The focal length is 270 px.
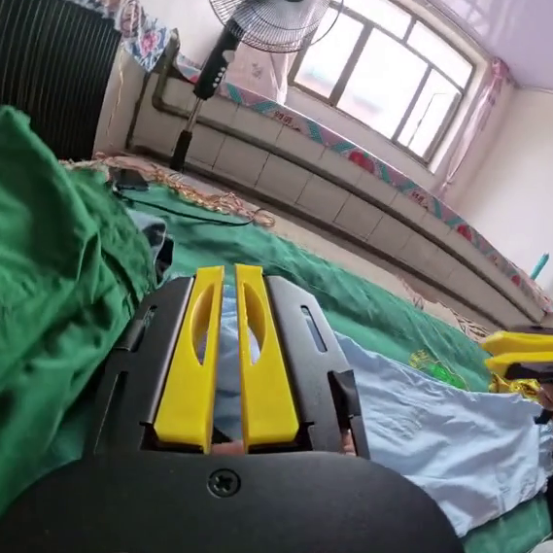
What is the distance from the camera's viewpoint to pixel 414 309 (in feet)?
3.573

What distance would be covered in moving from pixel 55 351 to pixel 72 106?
3.360 feet

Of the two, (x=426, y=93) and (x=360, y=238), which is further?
(x=426, y=93)

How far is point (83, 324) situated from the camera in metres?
0.185

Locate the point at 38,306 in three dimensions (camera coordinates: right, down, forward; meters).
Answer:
(-0.168, 0.022, 0.147)

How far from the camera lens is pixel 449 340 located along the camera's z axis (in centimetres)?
104.6

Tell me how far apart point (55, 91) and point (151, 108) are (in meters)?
0.925

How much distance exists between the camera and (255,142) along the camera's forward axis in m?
1.616

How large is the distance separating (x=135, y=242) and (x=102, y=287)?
0.091 meters

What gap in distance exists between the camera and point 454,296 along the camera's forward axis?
233.0 cm

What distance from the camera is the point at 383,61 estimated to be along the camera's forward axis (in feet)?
10.839

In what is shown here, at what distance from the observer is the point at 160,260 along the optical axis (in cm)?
40.0

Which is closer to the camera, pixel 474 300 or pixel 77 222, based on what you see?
pixel 77 222

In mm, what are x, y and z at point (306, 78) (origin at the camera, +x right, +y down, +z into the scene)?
(543, -2885, 3434)

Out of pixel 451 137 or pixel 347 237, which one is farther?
pixel 451 137

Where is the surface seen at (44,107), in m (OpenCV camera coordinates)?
(-0.714, -0.551, 0.560)

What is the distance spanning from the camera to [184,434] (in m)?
0.060

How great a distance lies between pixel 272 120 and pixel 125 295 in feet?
5.335

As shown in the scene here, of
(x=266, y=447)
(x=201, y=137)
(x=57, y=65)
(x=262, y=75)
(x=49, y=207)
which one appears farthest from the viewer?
(x=262, y=75)

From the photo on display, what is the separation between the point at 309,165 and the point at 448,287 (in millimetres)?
1663

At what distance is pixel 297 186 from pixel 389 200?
2.195 feet

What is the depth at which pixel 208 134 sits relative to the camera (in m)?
1.563

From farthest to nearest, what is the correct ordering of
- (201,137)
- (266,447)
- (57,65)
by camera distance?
(201,137)
(57,65)
(266,447)
